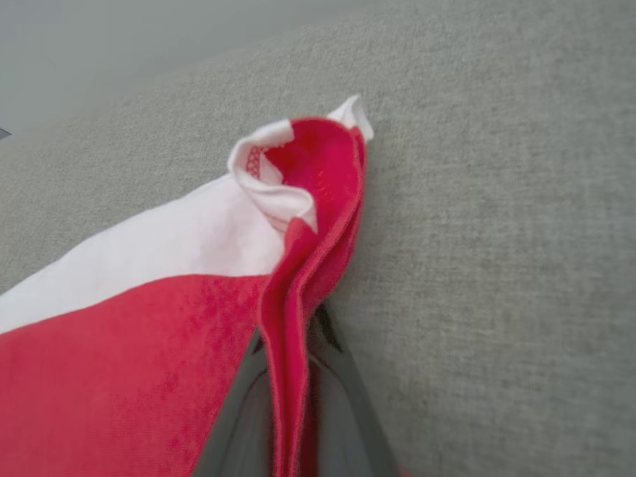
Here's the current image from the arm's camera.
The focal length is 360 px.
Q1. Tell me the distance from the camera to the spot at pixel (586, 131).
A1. about 98 millimetres

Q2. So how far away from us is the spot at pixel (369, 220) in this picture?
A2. about 110 millimetres

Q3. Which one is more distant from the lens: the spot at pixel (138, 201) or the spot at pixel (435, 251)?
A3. the spot at pixel (138, 201)

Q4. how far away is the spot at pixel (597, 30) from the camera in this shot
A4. about 113 millimetres

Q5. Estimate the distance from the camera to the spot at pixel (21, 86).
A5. about 586 millimetres

